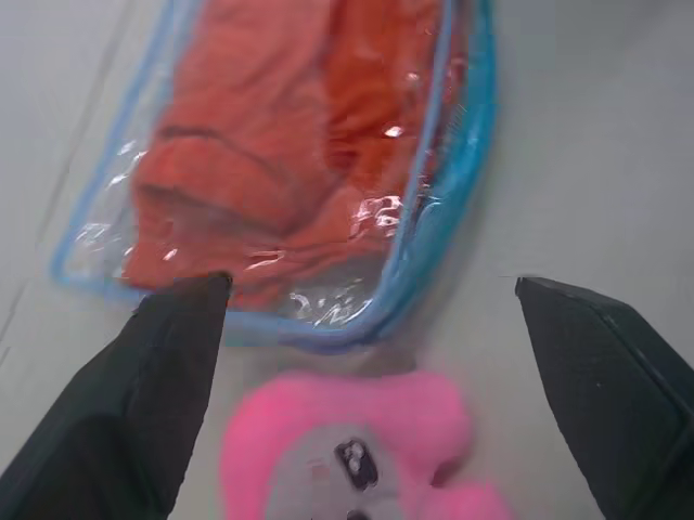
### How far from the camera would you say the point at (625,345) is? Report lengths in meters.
0.066 meters from the camera.

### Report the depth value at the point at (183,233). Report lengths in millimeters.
It's roughly 192 millimeters from the lens.

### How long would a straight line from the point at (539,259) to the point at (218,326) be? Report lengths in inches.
Around 5.1 inches, point to point.

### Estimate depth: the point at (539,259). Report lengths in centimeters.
I'd say 16.7 centimeters.

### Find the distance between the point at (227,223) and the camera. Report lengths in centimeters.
Looks like 18.6 centimeters.

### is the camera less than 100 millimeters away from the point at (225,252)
No.

